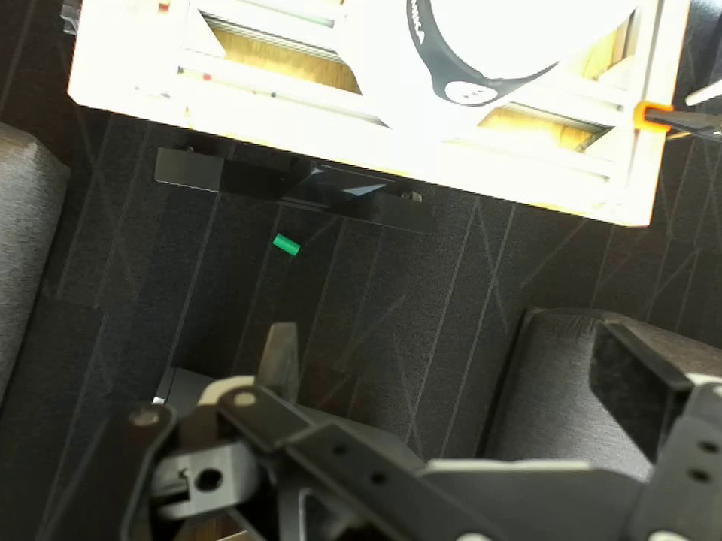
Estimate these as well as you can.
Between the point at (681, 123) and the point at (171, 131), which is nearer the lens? The point at (681, 123)
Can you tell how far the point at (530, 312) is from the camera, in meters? 1.5m
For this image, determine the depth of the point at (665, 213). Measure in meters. 1.6m
